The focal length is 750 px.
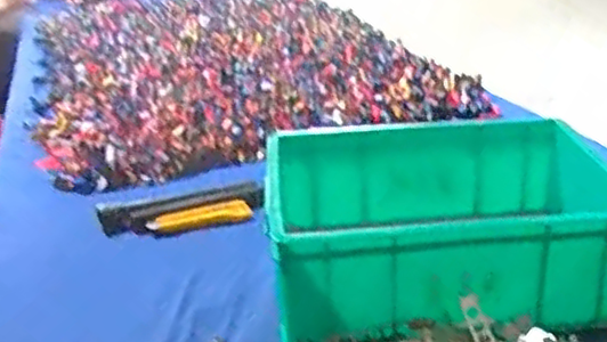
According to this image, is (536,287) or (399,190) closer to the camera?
(536,287)

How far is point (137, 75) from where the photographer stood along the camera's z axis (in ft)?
5.917

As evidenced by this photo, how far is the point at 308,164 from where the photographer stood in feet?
3.365

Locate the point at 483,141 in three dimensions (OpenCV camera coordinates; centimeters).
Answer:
(25.5, -4.1, 104.2)

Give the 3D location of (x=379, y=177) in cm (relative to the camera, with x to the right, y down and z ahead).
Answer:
(10.7, 0.9, 104.6)

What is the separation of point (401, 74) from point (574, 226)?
100.1 cm

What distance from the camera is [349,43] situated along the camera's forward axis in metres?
2.044

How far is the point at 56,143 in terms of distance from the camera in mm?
1435

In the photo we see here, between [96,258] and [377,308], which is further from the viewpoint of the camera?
[96,258]

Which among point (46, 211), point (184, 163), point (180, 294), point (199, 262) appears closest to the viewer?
point (180, 294)

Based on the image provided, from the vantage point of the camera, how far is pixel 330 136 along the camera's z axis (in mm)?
1021

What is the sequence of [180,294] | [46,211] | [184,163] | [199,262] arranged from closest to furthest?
[180,294], [199,262], [46,211], [184,163]

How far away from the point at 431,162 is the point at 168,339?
0.434 m

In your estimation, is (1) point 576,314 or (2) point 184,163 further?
(2) point 184,163

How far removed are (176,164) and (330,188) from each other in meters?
0.389

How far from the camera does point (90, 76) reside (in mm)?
1820

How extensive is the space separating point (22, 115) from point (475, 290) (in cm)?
116.7

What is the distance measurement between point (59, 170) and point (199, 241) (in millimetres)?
343

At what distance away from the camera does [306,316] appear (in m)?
0.789

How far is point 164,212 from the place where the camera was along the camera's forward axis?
1.151 m

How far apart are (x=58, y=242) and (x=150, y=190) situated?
0.185 m

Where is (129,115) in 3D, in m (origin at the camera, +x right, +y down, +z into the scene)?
(-0.339, -0.108, 1.522)

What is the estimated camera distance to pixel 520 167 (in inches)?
41.54
